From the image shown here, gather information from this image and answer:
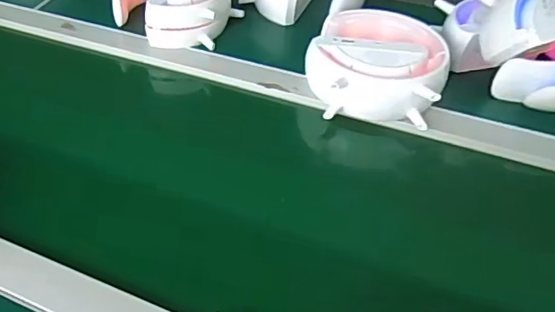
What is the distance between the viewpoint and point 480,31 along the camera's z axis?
2.073ft

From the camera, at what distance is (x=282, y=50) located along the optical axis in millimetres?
725

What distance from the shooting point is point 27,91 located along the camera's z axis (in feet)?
2.975

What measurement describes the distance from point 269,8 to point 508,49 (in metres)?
0.299

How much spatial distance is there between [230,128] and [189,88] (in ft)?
0.307

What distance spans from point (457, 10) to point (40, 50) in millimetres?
686

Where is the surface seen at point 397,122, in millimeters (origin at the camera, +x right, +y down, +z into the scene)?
(125, -38, 589)

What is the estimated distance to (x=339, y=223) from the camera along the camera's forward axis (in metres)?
0.571

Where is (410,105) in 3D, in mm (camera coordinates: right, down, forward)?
(136, -55, 577)

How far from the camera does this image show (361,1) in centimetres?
73.1

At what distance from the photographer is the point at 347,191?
612 millimetres

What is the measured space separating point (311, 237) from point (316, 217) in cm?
2.7

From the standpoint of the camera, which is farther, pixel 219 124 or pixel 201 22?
pixel 219 124

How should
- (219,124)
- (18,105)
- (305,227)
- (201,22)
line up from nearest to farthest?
(305,227)
(201,22)
(219,124)
(18,105)

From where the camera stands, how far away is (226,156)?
751mm

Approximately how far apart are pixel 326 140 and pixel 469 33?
0.207 metres

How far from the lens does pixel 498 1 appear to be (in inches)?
24.36

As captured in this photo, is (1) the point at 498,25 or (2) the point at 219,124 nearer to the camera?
(1) the point at 498,25

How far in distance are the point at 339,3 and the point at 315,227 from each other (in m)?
0.311

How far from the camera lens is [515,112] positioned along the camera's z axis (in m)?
0.646

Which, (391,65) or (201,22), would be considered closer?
(391,65)

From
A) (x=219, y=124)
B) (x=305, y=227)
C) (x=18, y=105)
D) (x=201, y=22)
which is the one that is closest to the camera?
(x=305, y=227)

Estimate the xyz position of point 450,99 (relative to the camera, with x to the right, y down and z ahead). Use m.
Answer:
(0.202, -0.070, 0.666)
